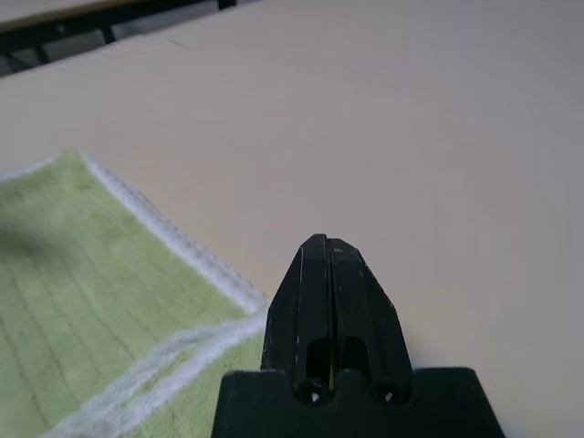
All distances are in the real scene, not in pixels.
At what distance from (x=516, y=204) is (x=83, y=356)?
289mm

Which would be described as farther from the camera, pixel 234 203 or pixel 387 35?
pixel 387 35

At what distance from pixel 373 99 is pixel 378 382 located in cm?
36.4

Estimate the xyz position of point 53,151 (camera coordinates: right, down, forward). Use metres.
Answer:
(-0.220, -0.066, 0.336)

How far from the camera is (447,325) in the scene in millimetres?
188

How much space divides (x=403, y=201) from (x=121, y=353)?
20.4 cm

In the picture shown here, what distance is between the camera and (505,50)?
18.44 inches

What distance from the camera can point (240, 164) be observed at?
1.002ft

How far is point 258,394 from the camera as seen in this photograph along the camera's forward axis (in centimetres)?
6.2

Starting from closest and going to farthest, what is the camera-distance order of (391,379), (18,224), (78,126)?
(391,379)
(18,224)
(78,126)

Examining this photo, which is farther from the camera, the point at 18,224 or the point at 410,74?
the point at 410,74

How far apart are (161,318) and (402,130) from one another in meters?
0.27

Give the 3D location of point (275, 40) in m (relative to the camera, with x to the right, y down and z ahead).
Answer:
(-0.017, -0.272, 0.536)

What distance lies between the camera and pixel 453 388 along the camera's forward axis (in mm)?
62

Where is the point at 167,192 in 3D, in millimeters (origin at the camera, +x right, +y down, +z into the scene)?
(-93, -22, 280)

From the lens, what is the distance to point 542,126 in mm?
329

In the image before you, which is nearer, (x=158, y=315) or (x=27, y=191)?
(x=158, y=315)

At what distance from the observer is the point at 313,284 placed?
95mm

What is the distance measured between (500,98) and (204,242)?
0.34 m

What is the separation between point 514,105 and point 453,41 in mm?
194

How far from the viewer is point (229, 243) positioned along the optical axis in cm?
23.7

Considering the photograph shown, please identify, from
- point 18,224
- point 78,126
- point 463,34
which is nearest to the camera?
point 18,224

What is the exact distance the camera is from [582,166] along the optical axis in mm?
281
